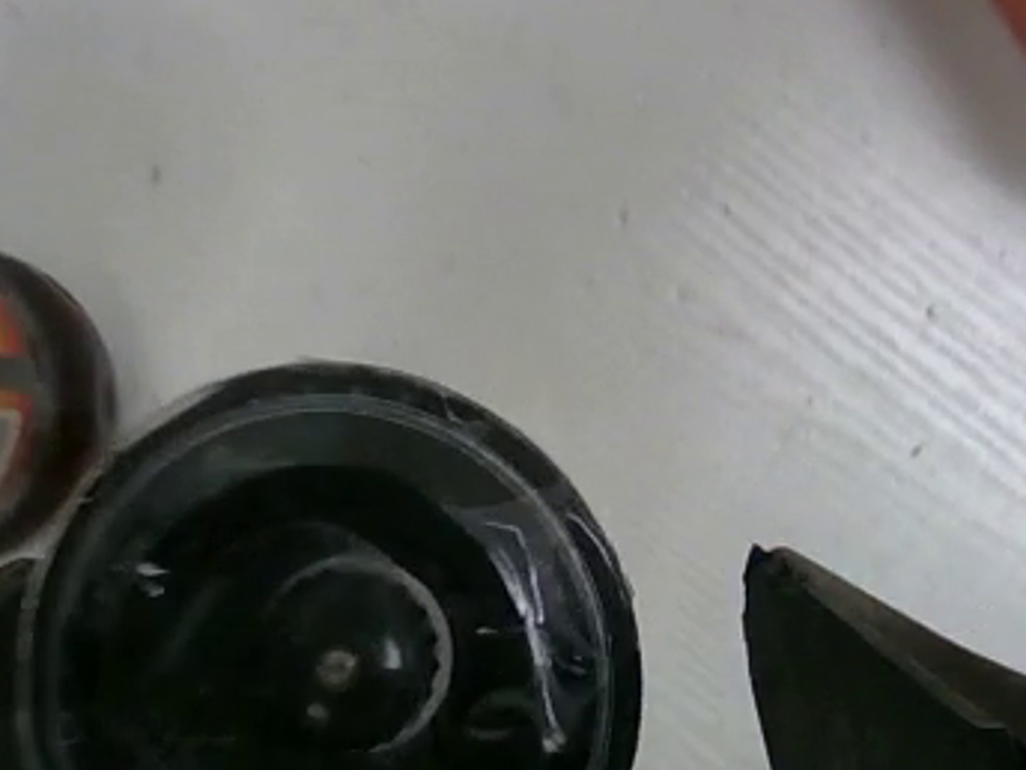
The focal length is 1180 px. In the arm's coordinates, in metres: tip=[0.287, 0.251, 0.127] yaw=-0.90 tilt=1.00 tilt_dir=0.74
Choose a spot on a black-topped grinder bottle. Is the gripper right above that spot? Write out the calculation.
Black-topped grinder bottle: at (332, 673)
Spot straight below the gripper: (402, 578)
Error right in the image ~ -0.002 m
Error up in the image ~ -0.009 m
Image right, in the arm's axes = (cos(yaw), sin(yaw)) = (cos(-0.90), sin(-0.90)) = (0.622, -0.783)
Image up, in the arm's axes = (-sin(yaw), cos(yaw)) = (0.783, 0.622)
Move = error right * image right + error up * image up = -0.002 * (0.622, -0.783) + (-0.009) * (0.783, 0.622) = (-0.008, -0.004) m
Goal = tip + move = (0.287, 0.251) + (-0.008, -0.004) = (0.279, 0.247) m
Distance to move = sqrt((-0.008)**2 + (-0.004)**2) = 0.009 m
Lined up (within 0.02 m)? 0.009 < 0.02, so yes
